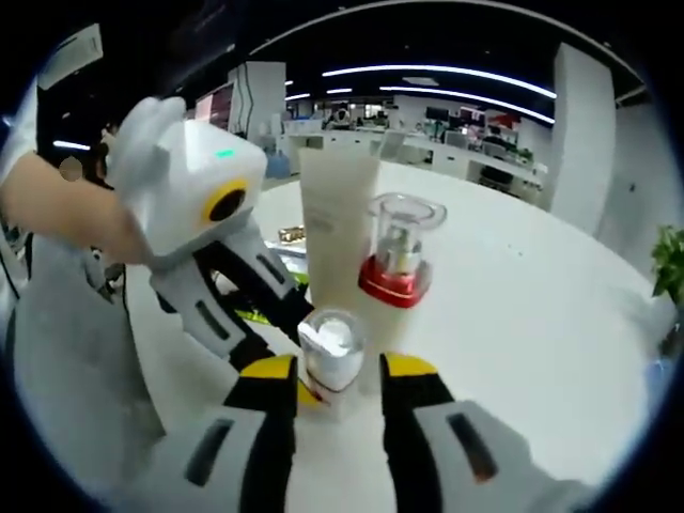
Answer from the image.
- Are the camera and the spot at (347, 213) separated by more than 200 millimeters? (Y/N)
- N
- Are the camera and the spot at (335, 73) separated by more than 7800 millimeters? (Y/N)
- N
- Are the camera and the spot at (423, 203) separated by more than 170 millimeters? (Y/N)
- N
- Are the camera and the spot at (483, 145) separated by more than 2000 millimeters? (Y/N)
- Y
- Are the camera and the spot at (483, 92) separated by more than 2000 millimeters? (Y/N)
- Y
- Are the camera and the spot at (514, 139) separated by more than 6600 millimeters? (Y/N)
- N
